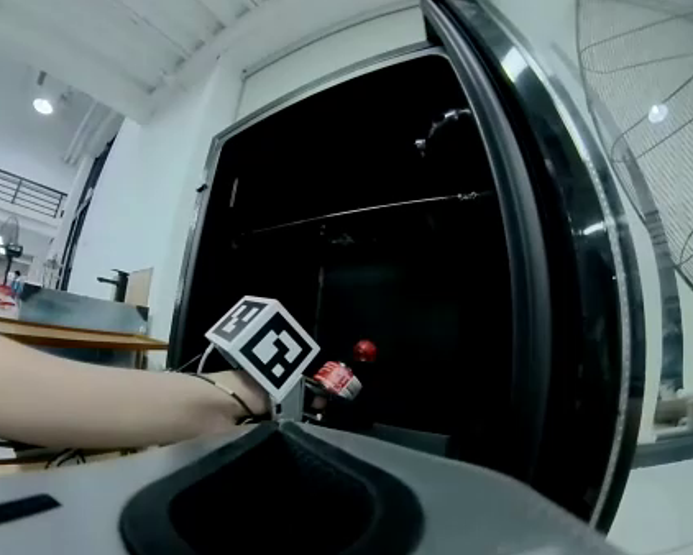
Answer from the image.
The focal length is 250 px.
**Question:** I wonder if the surface at (x=153, y=176) is further away from the camera than the surface at (x=235, y=419).
**Answer:** Yes.

**Question:** What depth would a depth sensor at the camera report for the surface at (x=115, y=348) in centimeters?
**Answer:** It's 44.2 cm away.

**Question:** camera to the surface at (x=130, y=345) distance pls
In centimeters, please.
**Answer:** Roughly 48.5 cm.

